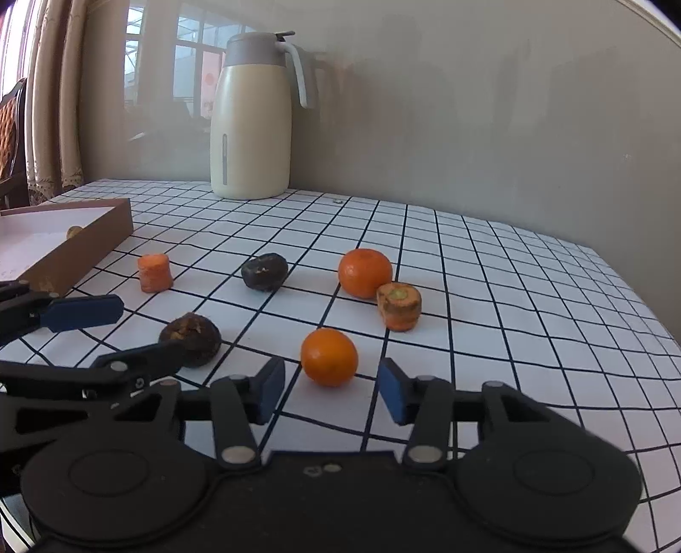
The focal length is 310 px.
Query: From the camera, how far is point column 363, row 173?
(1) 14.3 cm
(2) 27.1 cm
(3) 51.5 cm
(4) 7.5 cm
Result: 3
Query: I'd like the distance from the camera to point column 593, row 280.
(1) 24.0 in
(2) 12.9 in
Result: 2
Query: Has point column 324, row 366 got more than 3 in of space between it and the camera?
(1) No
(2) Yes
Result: 2
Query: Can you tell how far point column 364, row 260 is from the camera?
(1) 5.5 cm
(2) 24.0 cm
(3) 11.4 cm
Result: 2
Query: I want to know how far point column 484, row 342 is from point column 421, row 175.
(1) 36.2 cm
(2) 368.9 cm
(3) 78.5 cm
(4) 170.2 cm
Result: 1
